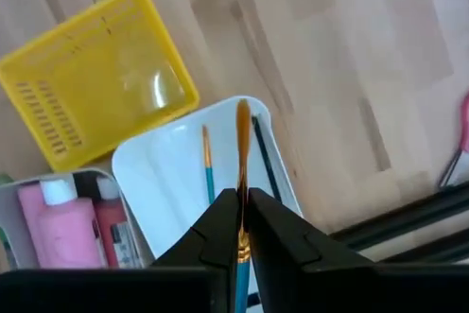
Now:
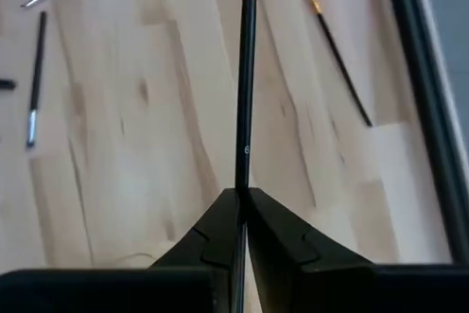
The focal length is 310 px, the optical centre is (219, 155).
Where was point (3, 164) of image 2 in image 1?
out of view
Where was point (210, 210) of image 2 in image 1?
on the gripper
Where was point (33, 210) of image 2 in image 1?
out of view
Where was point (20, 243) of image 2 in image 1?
[27, 8]
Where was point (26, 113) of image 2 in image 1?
out of view
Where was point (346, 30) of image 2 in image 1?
out of view
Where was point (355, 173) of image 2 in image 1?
out of view
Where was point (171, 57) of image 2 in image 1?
out of view
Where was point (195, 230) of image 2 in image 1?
on the gripper
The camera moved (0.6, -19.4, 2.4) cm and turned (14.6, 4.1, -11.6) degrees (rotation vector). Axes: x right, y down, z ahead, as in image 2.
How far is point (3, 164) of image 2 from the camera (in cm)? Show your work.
Same point in image 1: out of view, so can't triangulate
Estimated depth ≈ 30.8 cm
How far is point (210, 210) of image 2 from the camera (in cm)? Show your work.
Same point in image 1: it moves with the camera, so can't triangulate
Estimated depth ≈ 8.9 cm
